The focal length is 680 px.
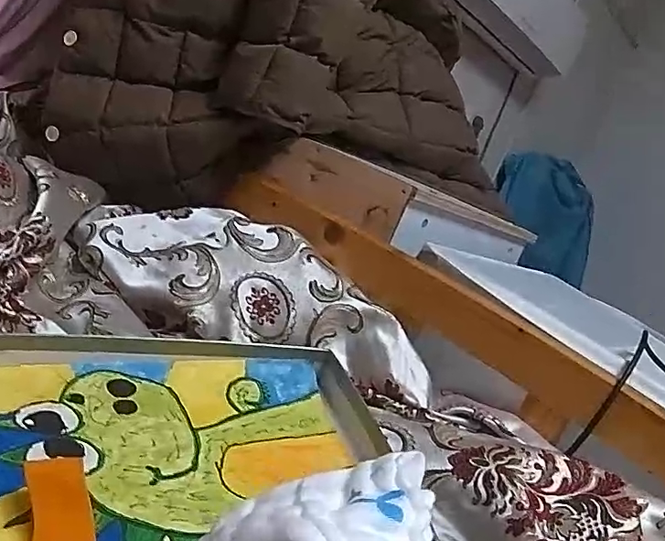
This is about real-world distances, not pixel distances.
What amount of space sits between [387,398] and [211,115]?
0.43 meters

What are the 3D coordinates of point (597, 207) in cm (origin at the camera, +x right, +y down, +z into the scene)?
(121.0, -33.1, 301.4)

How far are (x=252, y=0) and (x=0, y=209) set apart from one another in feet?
1.37

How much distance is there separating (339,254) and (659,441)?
1.323 feet

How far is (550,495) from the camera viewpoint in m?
0.51

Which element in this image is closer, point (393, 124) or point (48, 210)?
point (48, 210)

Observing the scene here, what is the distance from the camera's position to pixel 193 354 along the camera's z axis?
60.8 centimetres

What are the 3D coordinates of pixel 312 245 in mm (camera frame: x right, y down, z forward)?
(-24, -29, 814)

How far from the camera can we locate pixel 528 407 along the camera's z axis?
0.64 meters

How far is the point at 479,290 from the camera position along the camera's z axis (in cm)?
70.2

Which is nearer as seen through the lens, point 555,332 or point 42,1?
point 555,332

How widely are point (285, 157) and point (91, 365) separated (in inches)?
16.57

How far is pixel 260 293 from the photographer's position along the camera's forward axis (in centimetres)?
71.9

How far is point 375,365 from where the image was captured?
68.3 centimetres

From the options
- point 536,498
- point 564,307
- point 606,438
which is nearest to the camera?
point 536,498

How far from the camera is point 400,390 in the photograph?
2.158 ft

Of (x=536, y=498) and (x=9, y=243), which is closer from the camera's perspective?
(x=536, y=498)

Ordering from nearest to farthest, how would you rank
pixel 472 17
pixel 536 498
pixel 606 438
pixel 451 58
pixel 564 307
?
pixel 536 498 < pixel 606 438 < pixel 564 307 < pixel 451 58 < pixel 472 17

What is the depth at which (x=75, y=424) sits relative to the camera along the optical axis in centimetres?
50.5

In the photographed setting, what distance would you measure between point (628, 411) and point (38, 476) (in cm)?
49.8

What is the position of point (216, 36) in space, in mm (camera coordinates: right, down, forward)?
(-151, -319, 876)

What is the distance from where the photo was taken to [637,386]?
1.944 ft

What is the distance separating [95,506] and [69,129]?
1.917 ft
